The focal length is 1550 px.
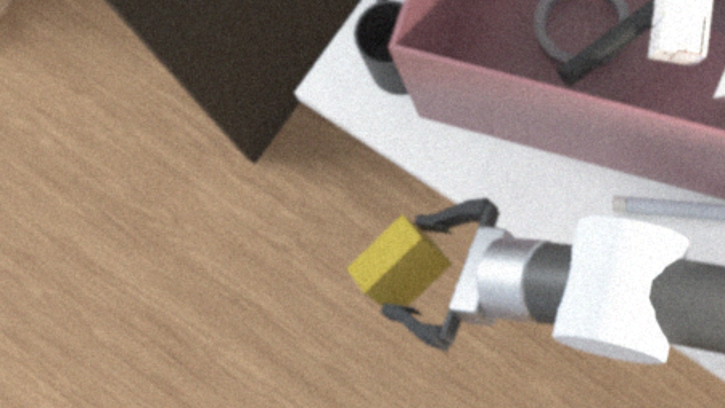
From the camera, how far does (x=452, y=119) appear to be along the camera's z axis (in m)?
1.58

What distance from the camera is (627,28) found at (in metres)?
1.46

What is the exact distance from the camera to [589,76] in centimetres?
159.0

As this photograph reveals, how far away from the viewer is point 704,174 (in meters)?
1.47

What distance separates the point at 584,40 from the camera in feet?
5.25

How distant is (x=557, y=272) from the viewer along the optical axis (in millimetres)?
1222

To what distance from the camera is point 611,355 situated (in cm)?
124.0
